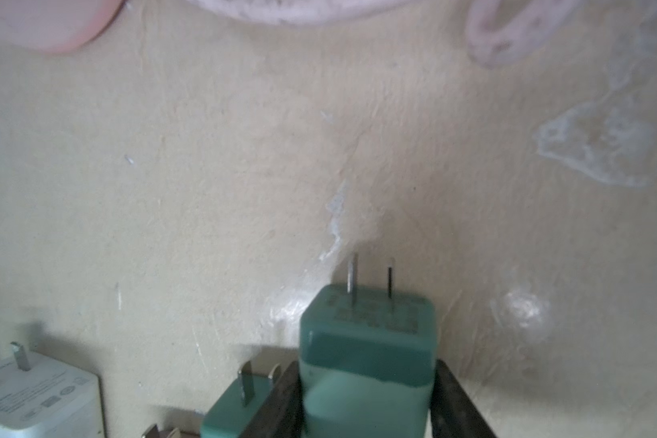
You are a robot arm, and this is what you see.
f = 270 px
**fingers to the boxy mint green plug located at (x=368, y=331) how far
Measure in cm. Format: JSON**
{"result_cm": 2.8}

